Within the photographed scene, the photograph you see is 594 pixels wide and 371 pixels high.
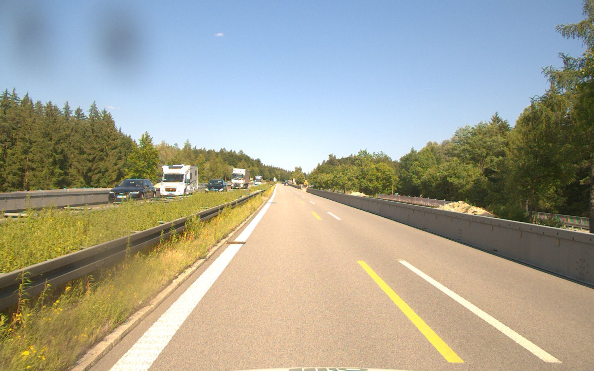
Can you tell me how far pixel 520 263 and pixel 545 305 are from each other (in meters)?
3.73

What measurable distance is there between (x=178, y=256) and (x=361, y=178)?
2631 inches

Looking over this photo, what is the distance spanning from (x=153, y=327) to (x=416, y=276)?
15.6 feet

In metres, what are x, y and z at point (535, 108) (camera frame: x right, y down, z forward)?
(11.27, -3.41, 24.15)

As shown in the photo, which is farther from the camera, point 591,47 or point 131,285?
point 591,47

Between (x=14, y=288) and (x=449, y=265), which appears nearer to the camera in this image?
(x=14, y=288)

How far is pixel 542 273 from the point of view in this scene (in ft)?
28.8

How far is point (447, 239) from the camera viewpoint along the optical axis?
47.1ft

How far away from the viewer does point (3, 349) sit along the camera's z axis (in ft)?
12.0

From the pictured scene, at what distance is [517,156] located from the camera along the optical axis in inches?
1033

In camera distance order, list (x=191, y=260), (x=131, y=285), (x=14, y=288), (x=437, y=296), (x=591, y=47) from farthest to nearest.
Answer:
(x=591, y=47)
(x=191, y=260)
(x=437, y=296)
(x=131, y=285)
(x=14, y=288)

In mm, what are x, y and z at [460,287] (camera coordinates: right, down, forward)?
(2420, 1525, 7640)

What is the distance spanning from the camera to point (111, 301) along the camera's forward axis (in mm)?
5406

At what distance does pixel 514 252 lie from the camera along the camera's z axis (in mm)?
10893

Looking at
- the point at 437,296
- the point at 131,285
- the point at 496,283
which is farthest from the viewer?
the point at 496,283

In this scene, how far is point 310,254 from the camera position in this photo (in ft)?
36.2

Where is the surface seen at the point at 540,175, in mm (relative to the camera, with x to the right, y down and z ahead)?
(12433, -354, 26053)

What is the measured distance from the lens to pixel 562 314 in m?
6.02

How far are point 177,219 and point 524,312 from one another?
7.26 m

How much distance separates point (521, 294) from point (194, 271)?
520 cm

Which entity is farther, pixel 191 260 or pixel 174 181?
pixel 174 181

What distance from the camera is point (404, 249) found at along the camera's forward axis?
468 inches

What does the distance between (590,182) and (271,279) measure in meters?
19.7
